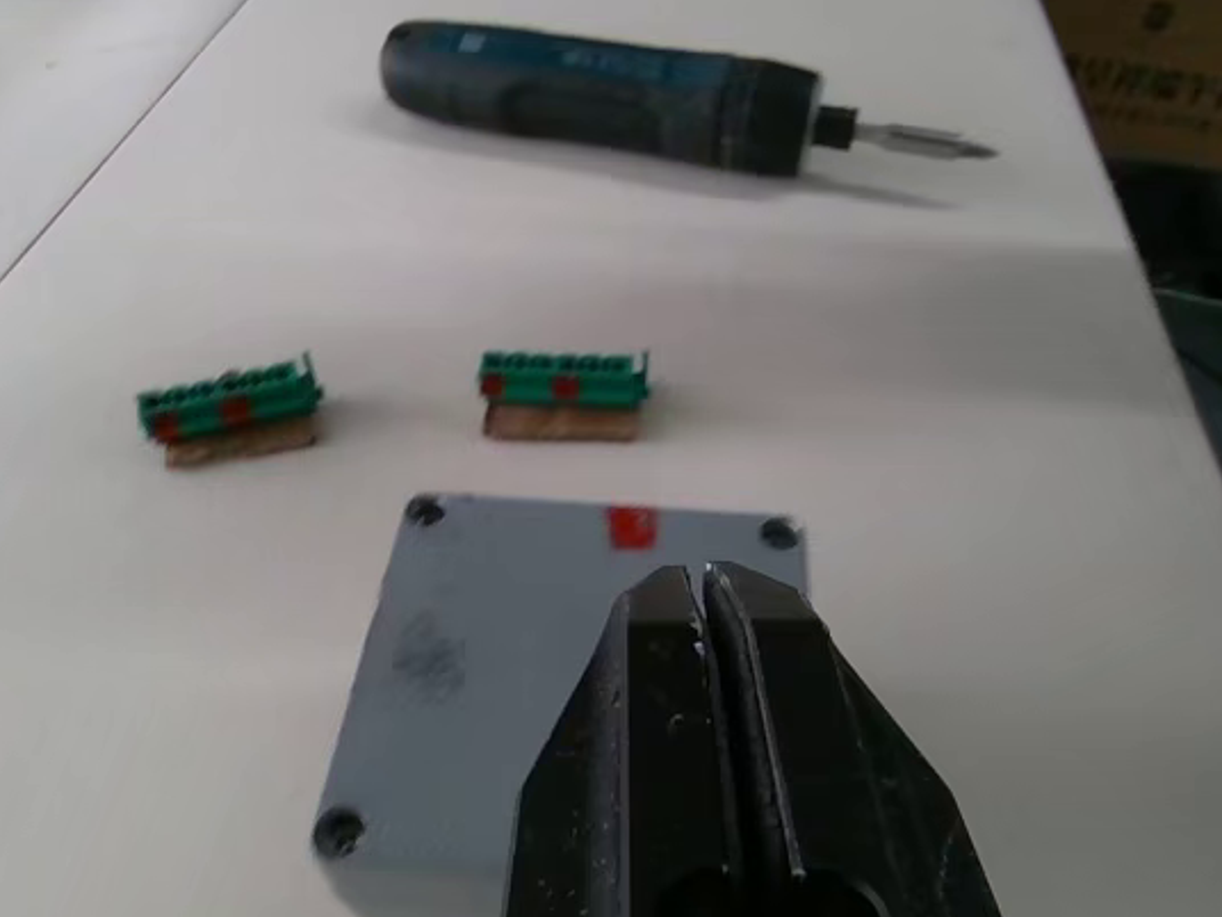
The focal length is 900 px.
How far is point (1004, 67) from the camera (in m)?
0.392
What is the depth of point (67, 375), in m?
0.271
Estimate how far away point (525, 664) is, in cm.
14.8
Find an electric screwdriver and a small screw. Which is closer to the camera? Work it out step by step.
Electric screwdriver: pixel (739, 115), depth: about 31.3 cm
Small screw: pixel (776, 532), depth: about 17.1 cm
Depths: 17.1 < 31.3
Closer: small screw
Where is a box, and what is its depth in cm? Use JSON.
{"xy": [1191, 87], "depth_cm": 108.7}
